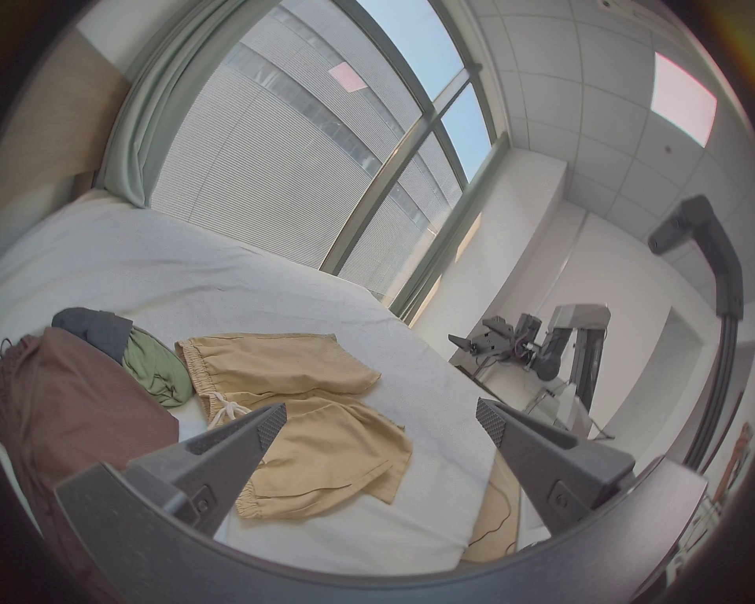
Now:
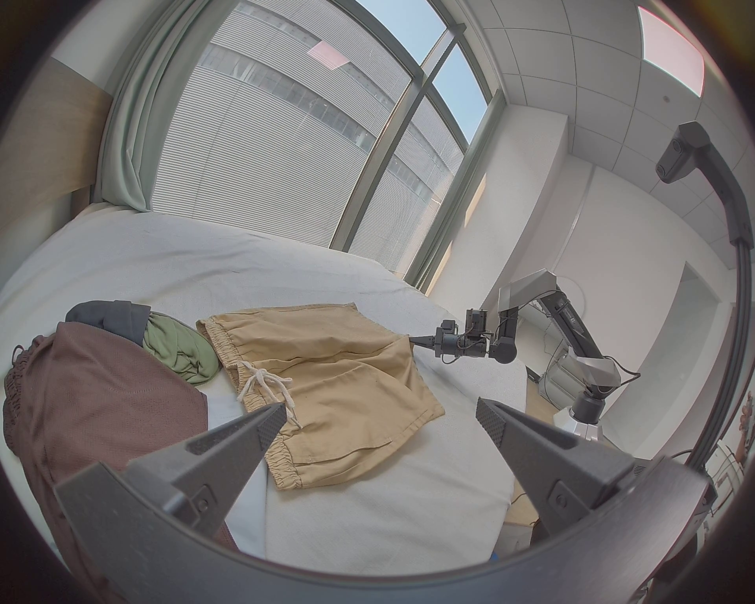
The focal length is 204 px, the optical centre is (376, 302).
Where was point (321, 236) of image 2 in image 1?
[314, 254]
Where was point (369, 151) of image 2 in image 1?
[374, 175]
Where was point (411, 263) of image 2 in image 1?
[399, 291]
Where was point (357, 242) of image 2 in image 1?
[350, 264]
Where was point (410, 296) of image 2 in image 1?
[393, 328]
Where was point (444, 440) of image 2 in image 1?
[406, 483]
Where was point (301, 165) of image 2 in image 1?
[302, 185]
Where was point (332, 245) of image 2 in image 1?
[323, 266]
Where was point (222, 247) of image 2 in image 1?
[212, 260]
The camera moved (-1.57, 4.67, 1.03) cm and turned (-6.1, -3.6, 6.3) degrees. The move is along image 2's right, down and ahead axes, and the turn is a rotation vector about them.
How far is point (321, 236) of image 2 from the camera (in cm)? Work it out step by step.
Match in image 1: (314, 254)
Lens distortion: small
Corrected for the turn = (314, 254) rotated by (6.1, 3.6, -6.3) degrees = (320, 238)
Parallax in y = 238 − 236 = 2 px, too small to triangulate
Depth by eye ≈ 151.3 cm
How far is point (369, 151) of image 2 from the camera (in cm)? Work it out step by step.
Match in image 1: (374, 175)
Lens distortion: too large to triangulate
Depth by eye ≈ 134.2 cm
